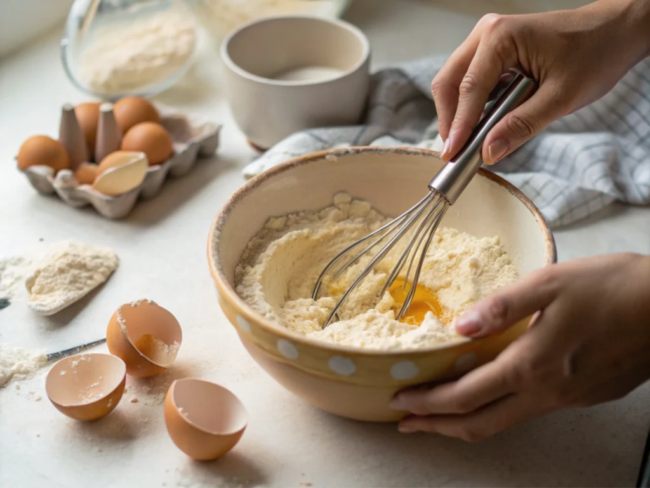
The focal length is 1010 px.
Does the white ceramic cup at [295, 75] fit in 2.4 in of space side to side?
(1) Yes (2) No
(2) No
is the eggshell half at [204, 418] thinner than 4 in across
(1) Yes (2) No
(1) Yes
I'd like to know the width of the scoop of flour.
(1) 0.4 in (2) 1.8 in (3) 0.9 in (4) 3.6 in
(2) 1.8 in
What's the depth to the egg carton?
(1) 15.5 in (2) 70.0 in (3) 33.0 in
(3) 33.0 in
